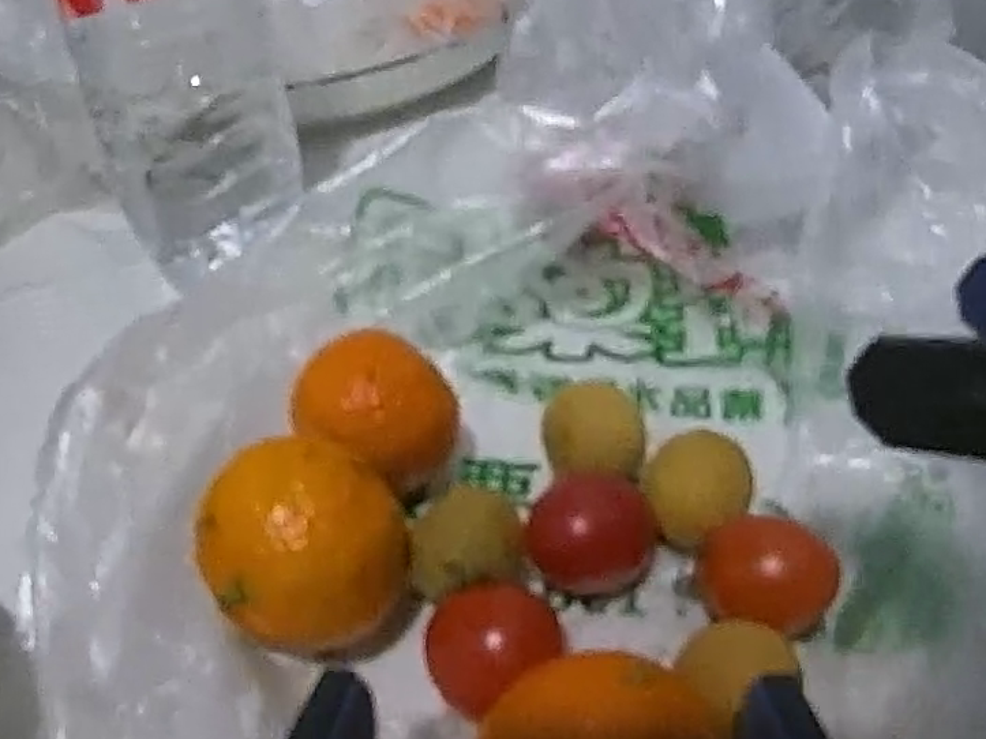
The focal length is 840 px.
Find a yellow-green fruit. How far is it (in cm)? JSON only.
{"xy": [592, 424], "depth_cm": 19.1}
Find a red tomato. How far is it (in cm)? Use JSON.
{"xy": [486, 634], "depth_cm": 15.0}
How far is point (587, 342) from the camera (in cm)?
24.1
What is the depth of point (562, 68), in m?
0.233
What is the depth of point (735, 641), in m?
0.150
